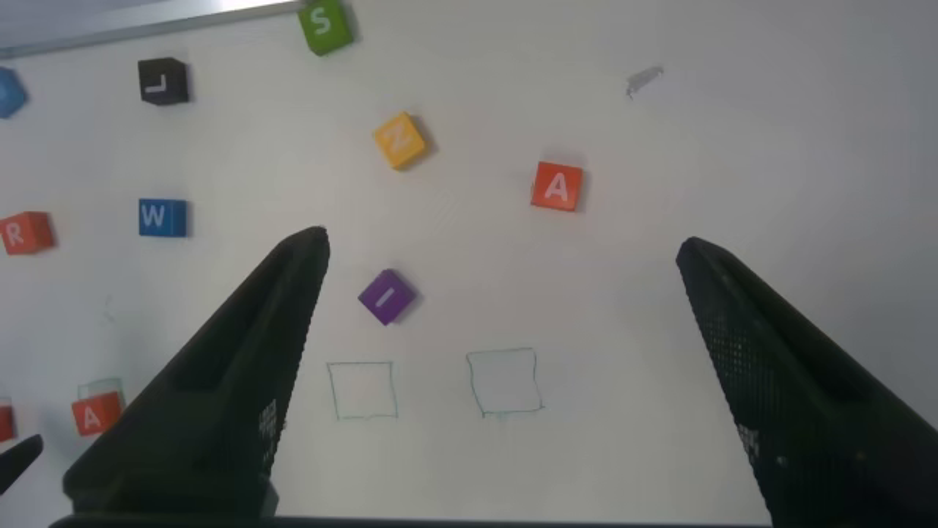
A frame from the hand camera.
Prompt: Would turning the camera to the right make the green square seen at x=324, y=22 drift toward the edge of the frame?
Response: yes

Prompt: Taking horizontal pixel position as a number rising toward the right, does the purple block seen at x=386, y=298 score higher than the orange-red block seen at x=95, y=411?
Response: yes

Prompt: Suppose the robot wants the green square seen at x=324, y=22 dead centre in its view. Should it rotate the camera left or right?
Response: left

